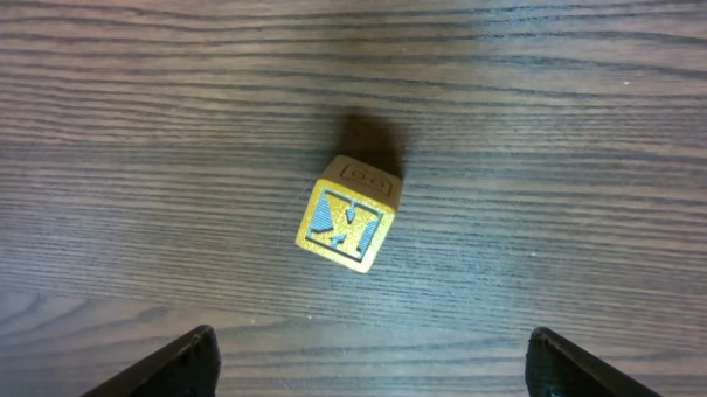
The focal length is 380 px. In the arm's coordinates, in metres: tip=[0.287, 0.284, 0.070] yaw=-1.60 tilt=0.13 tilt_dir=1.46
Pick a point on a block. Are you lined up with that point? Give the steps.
Block: at (354, 200)
Going straight down, the gripper lands at: (394, 218)
Offset right in the picture ≈ -0.013 m
Offset up in the picture ≈ 0.021 m
Picture right, in the arm's axes = (cos(yaw), sin(yaw)) = (cos(-1.60), sin(-1.60)) = (-0.029, -1.000)
Picture up, in the arm's axes = (-sin(yaw), cos(yaw)) = (1.000, -0.029)
Move = offset right · picture right + offset up · picture up = -0.013 · (-0.029, -1.000) + 0.021 · (1.000, -0.029) = (0.021, 0.012) m
Target = tip + move = (0.287, 0.284) + (0.021, 0.012) = (0.308, 0.296) m
Distance to move = √(0.021² + 0.012²) = 0.024 m
Lined up (within 0.02 m)? 0.024 ≥ 0.02, so no
